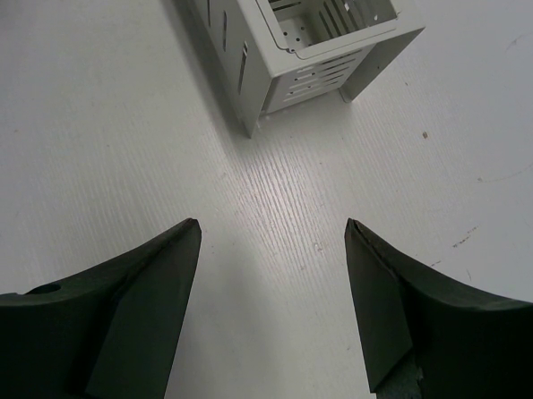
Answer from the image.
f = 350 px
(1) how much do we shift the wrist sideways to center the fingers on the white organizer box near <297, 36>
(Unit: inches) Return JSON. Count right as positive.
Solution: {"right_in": 0.6}
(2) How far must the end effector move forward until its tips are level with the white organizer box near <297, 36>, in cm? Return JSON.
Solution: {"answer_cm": 22.2}
